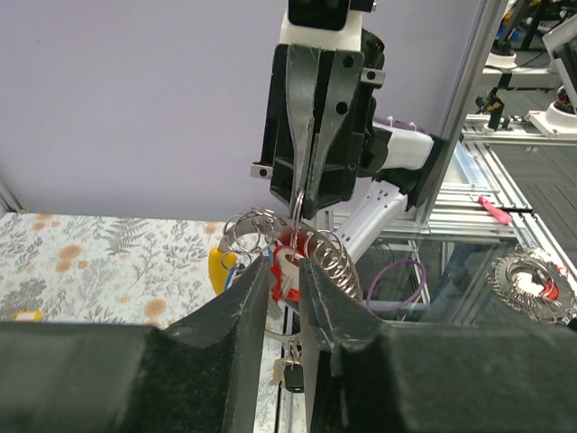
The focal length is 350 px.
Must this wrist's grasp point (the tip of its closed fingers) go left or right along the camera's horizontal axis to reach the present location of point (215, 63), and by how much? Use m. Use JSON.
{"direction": "left", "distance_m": 0.136}

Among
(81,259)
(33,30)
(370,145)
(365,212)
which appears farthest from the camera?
(81,259)

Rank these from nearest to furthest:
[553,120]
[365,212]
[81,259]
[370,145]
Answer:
[370,145] < [365,212] < [81,259] < [553,120]

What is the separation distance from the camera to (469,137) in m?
1.115

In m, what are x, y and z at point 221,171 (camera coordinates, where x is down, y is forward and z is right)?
(-0.113, 0.802, -0.158)

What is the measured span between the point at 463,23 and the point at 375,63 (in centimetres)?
38.0

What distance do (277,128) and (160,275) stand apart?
55.2 cm

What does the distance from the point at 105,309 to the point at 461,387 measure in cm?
73.0

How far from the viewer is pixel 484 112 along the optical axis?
1.144m

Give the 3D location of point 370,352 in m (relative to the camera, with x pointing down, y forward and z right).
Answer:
(0.016, 0.042, 0.010)

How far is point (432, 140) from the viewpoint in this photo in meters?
0.534

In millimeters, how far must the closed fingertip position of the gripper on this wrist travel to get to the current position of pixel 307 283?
37

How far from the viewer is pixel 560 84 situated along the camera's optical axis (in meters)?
0.715

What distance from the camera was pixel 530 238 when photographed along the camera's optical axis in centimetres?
79.6

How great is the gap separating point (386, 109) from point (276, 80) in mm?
491

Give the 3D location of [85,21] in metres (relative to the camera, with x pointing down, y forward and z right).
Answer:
(-0.351, 0.608, -0.361)

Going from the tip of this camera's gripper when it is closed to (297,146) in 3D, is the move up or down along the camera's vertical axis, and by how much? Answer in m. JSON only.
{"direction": "up", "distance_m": 0.062}

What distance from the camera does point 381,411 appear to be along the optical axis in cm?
4.3

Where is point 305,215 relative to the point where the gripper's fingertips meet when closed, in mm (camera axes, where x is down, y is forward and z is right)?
(-22, 36, 11)

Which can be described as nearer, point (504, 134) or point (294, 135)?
point (294, 135)

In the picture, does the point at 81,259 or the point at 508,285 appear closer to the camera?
the point at 508,285

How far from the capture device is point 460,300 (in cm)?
93.7

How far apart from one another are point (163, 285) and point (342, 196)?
21.28 inches

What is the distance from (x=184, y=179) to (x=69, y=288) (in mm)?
325

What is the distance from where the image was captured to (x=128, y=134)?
75.1cm

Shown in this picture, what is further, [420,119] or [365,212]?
[420,119]

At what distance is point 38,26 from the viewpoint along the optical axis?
2.029 ft
